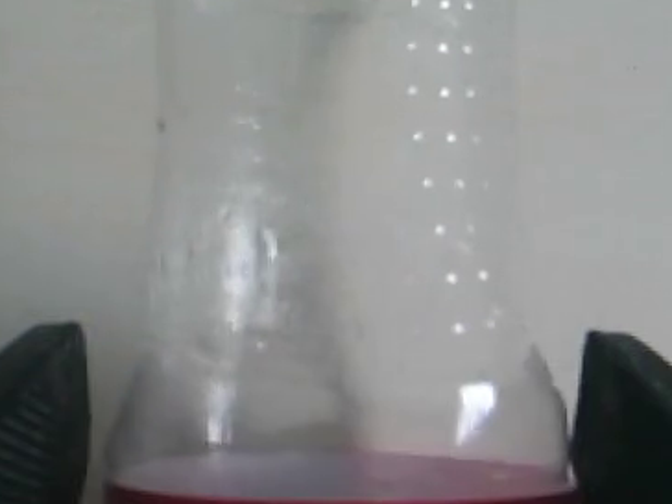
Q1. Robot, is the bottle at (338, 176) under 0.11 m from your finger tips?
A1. yes

